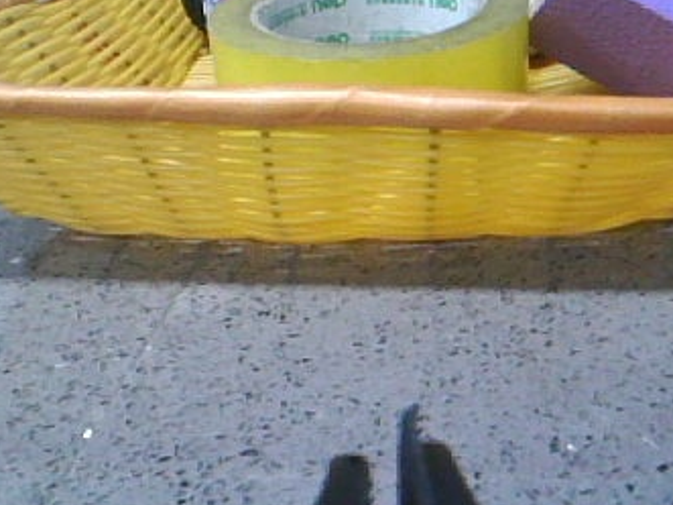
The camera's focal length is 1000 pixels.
- Which is closer: the tape at pixel <371, 27>, the spot at pixel <427, 463>?
= spot at pixel <427, 463>
- Could you estimate how far the spot at pixel <192, 343> is from the camera, in cm? Number only.
= 27.9
- Which is at less depth: the spot at pixel <263, 457> or the spot at pixel <661, 200>?
= spot at pixel <263, 457>
